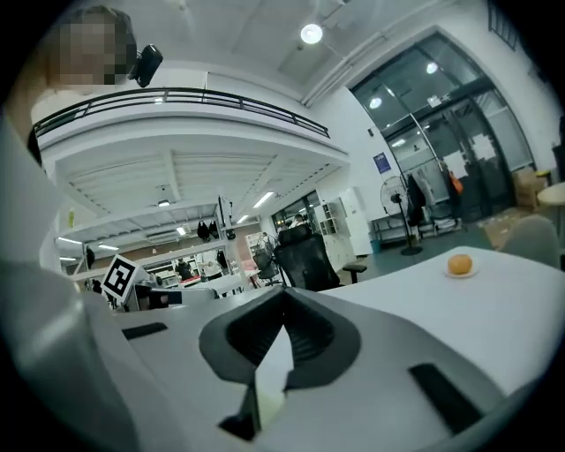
What depth would a depth sensor at the camera report for the point at (375, 256)?
[A] 10.8 meters [B] 22.5 meters [C] 2.5 meters [D] 5.2 meters
Answer:
C
Distance, the point at (166, 213) to the point at (386, 160)?
[A] 2.3 meters [B] 4.0 meters
Answer:
B
is the point at (286, 165) further away than 2 meters from cam
[A] Yes [B] No
Answer:
A
Guess how far the point at (334, 285) is from the lens.
[A] 1.1 meters [B] 3.4 meters [C] 2.0 meters
Answer:
A
So how far away from us is the point at (271, 170) in this picture?
[A] 2.8 meters [B] 1.4 meters
Answer:
A
Is the point at (219, 109) nearer the camera than the point at (386, 160), or is it the reverse?
[A] the point at (386, 160) [B] the point at (219, 109)
Answer:
B
